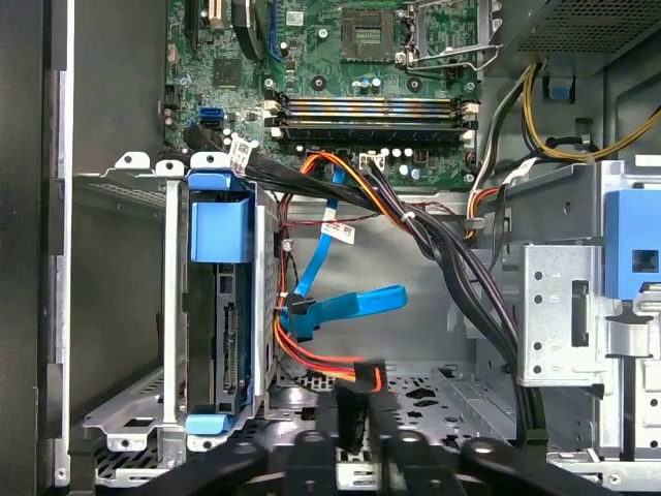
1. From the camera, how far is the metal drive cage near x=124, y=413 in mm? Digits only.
194
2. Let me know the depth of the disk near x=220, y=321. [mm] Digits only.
182
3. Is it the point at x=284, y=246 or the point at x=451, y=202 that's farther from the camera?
point at x=451, y=202
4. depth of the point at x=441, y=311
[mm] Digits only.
335
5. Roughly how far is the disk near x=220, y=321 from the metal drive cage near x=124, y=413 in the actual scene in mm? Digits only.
68
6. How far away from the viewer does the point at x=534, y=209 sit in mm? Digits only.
232
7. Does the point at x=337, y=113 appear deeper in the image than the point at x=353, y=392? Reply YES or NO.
YES
